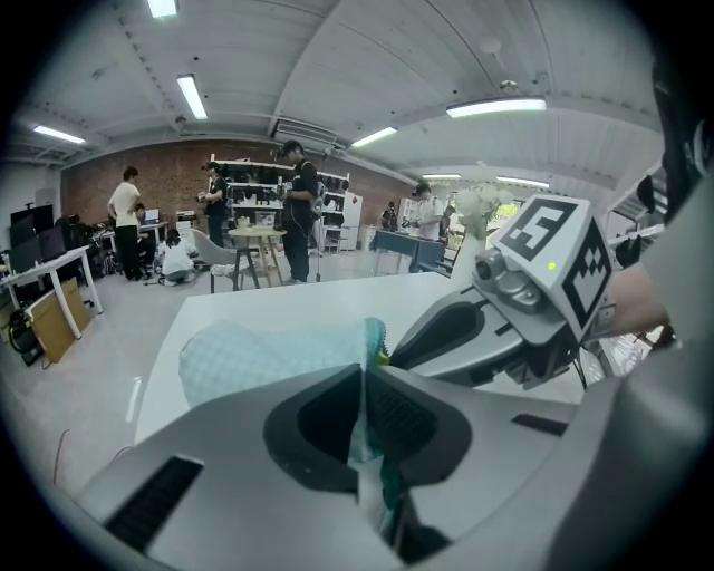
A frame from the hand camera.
Between point x=421, y=176 and point x=441, y=146, the greater distance from the camera belongs to point x=421, y=176.
Point x=465, y=168 has a depth from the camera of 3.6 m.
A straight line from point x=492, y=152 to point x=465, y=168 would be 1.3 m long.
